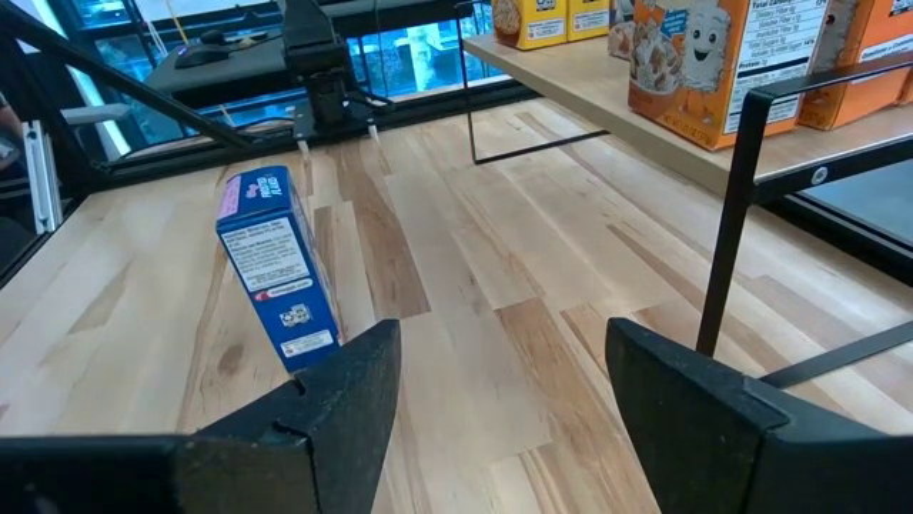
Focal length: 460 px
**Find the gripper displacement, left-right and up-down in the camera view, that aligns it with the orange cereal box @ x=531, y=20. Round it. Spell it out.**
Right by four centimetres, up by eleven centimetres.

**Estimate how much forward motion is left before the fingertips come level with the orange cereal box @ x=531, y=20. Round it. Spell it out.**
Thirty-four centimetres.

